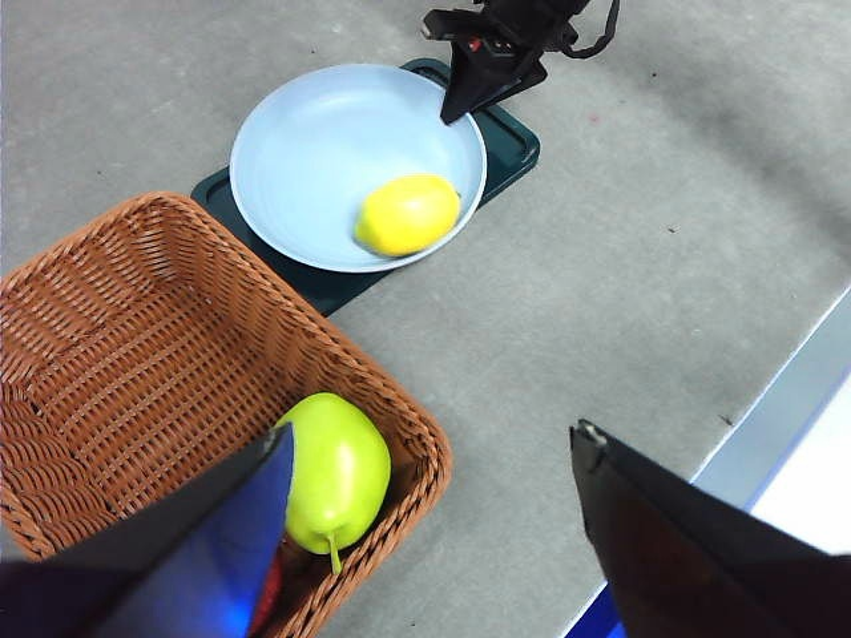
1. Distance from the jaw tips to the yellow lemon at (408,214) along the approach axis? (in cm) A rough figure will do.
Around 31 cm forward.
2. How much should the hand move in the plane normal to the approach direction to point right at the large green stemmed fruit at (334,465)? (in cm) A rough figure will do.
Shift 5 cm left and 11 cm down.
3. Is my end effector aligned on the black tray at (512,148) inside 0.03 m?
No.
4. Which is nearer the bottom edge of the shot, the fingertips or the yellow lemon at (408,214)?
The fingertips are closer to the bottom edge than the yellow lemon at (408,214).
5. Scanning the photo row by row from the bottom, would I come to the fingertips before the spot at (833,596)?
No.
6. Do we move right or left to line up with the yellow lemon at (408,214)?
Going by the photo, left.
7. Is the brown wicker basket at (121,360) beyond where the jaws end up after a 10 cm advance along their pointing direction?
Yes.
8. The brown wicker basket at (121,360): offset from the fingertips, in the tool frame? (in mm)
Move the gripper 216 mm left, 101 mm down and 266 mm forward.
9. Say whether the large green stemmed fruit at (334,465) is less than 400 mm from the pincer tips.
Yes.
